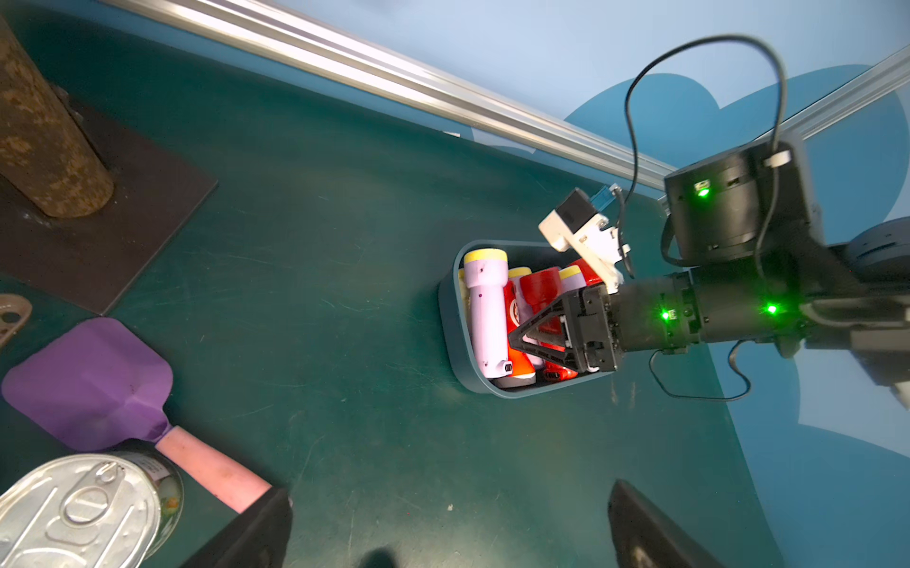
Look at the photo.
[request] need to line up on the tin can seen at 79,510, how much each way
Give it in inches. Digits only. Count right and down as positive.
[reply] -8.0, +3.3
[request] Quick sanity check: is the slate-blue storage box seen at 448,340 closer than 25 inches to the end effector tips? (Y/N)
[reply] Y
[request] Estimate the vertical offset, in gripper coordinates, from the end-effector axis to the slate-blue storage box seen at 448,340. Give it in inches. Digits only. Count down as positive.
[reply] +4.2
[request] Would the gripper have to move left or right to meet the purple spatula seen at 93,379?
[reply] left
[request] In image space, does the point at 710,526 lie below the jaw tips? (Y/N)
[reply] Y
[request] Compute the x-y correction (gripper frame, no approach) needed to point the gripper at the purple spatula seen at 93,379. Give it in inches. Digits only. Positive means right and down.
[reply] -9.6, +2.1
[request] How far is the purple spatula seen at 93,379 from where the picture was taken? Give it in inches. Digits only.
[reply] 8.5
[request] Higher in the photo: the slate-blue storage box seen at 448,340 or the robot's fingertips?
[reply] the slate-blue storage box seen at 448,340
